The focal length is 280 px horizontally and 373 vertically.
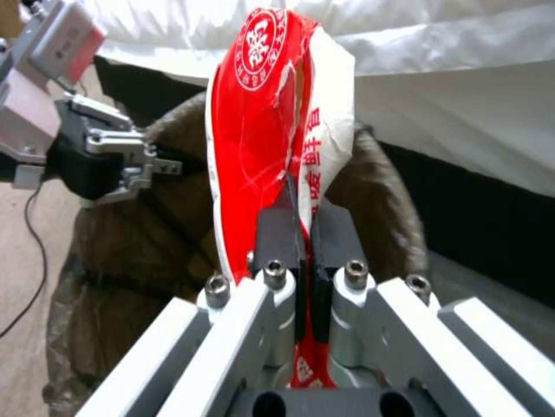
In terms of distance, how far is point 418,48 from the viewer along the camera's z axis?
0.260 m

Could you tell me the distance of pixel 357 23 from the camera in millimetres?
280

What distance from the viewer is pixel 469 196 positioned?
37.1 cm

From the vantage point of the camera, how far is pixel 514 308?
388mm

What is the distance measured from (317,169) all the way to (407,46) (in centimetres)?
21.1

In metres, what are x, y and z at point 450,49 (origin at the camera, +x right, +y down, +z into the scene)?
(0.155, -0.107, 0.249)

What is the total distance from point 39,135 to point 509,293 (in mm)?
559

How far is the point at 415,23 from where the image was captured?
0.840ft

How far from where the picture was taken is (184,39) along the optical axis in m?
0.445

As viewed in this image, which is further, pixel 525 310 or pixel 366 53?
pixel 525 310

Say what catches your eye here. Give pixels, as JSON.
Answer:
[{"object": "crushed red-and-white carton", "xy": [263, 145]}]

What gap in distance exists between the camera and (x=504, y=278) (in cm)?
39.0

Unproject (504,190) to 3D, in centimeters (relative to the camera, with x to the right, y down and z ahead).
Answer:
(28.2, -1.6, 34.5)

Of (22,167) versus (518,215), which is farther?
(518,215)

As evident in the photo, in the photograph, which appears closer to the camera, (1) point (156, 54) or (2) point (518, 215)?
(2) point (518, 215)

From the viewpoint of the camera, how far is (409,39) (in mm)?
261

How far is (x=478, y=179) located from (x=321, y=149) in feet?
1.122

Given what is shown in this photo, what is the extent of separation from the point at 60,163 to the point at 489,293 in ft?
1.744
